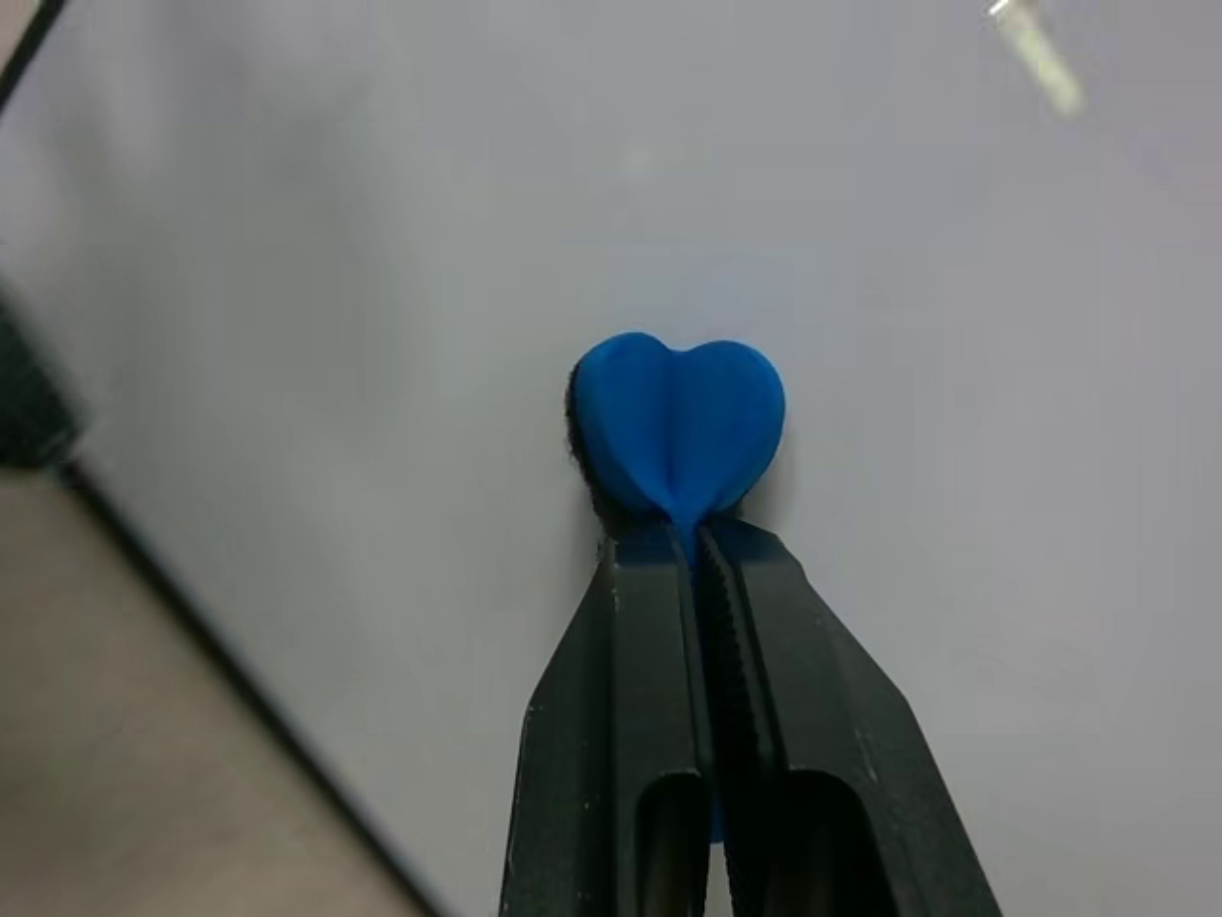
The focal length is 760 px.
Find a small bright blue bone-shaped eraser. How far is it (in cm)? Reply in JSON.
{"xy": [680, 423], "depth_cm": 9.9}
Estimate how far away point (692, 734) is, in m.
0.062
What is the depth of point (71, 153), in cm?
13.9
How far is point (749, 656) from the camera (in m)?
0.069
